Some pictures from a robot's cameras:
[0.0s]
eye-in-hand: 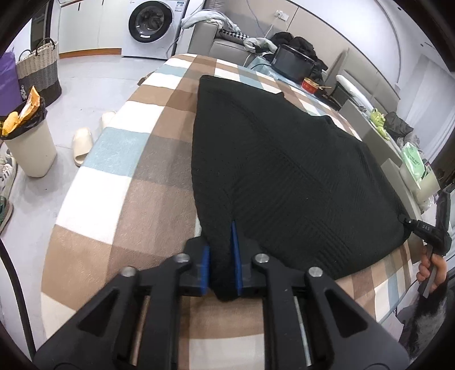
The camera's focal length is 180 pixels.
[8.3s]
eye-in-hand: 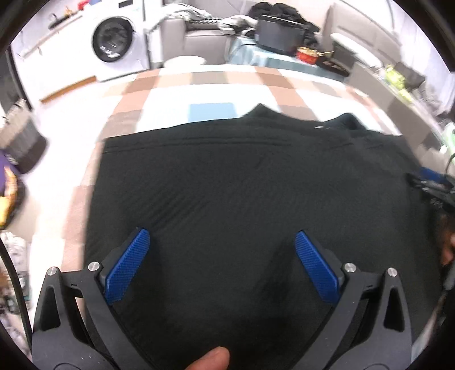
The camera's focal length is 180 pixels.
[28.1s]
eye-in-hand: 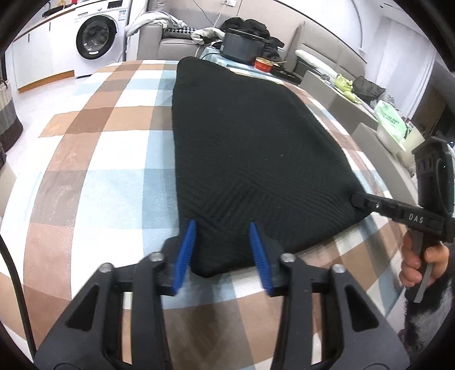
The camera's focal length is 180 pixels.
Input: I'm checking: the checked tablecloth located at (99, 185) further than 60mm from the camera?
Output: Yes.
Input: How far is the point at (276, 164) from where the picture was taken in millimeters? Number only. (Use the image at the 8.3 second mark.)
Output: 140
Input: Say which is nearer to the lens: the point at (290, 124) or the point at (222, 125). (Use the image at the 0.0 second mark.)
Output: point at (222, 125)
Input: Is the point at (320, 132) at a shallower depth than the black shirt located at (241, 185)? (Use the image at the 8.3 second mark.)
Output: No.
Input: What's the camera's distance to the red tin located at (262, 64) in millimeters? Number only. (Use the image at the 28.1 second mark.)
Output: 877
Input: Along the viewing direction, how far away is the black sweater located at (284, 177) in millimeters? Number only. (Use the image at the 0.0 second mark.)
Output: 176
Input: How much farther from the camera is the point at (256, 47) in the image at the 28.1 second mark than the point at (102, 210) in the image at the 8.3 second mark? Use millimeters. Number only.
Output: 738
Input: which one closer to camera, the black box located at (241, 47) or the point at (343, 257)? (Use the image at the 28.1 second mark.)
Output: point at (343, 257)
